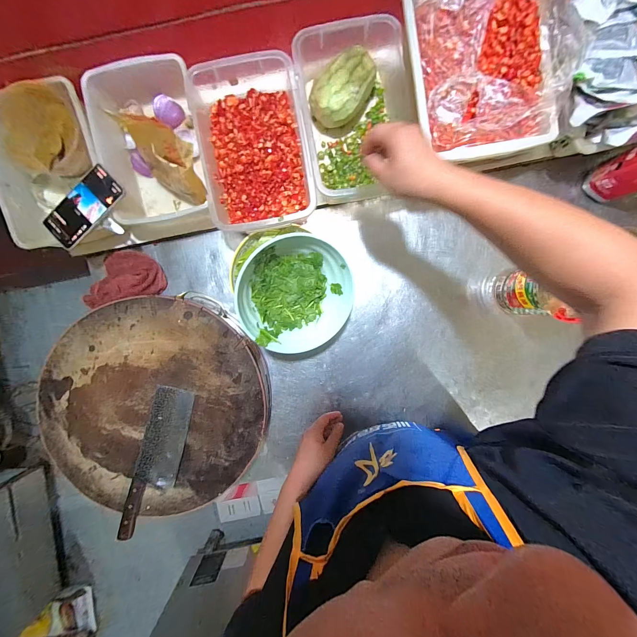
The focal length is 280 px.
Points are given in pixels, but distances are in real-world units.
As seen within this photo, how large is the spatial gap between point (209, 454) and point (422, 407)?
50.3 cm

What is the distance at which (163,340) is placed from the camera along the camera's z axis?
0.582 m

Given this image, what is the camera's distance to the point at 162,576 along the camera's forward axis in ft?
4.903

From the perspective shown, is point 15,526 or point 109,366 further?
point 15,526

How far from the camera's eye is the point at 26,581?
120.6cm

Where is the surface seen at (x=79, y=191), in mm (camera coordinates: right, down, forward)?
(-455, -242, 529)

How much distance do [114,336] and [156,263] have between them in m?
0.183

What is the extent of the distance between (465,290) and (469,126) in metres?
0.339

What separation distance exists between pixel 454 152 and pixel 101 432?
881mm

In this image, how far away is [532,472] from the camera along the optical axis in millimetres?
241

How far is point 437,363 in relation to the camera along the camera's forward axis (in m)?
0.684

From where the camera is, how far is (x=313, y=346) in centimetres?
56.0

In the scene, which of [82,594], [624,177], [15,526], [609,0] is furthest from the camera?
[82,594]

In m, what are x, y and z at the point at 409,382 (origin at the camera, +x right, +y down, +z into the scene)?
(0.224, 0.159, 0.687)

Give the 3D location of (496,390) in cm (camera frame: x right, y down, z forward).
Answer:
(44.1, 17.9, 69.0)

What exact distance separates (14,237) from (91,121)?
27.6 centimetres

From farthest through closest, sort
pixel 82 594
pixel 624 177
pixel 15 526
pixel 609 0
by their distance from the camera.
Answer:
pixel 82 594
pixel 15 526
pixel 624 177
pixel 609 0

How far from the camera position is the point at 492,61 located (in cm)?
46.5

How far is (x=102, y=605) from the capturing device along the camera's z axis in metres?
1.463

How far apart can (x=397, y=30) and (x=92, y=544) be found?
94.54 inches

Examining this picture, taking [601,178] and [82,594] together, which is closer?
[601,178]

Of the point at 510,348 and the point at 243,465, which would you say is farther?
the point at 510,348

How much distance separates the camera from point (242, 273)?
1.492ft
